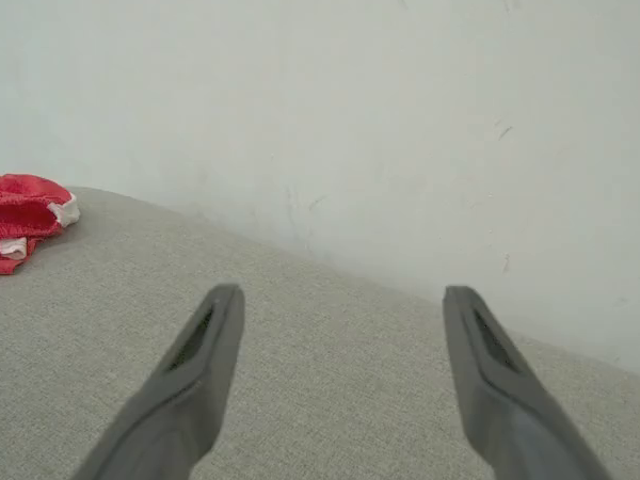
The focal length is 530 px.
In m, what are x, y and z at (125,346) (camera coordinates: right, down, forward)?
(-0.127, 0.069, 0.348)

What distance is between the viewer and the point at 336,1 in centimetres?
49.9

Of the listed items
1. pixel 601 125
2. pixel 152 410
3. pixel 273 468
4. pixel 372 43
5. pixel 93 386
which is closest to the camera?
pixel 152 410

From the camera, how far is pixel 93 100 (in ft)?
2.529

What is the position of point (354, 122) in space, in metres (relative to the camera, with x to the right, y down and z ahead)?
(0.034, -0.122, 0.543)

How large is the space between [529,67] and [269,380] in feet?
1.062

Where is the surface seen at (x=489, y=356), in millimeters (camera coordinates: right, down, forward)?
(27, 19, 84)

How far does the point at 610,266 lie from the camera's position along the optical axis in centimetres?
45.6

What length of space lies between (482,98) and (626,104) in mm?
115

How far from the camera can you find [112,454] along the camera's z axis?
73 mm

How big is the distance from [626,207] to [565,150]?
0.226 ft

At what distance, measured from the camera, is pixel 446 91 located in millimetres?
475

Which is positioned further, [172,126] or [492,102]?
[172,126]

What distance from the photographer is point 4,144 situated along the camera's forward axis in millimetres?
970

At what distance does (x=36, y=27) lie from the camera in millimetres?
773

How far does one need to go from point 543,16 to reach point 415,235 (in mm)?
243

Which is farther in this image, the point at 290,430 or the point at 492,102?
the point at 492,102

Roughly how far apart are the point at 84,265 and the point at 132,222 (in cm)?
10.2

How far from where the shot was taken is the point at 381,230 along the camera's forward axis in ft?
1.913

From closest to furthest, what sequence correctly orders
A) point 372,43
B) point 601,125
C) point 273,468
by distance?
point 273,468, point 601,125, point 372,43

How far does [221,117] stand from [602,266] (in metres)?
0.451

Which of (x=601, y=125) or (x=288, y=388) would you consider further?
(x=601, y=125)

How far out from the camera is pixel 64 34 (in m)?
0.746
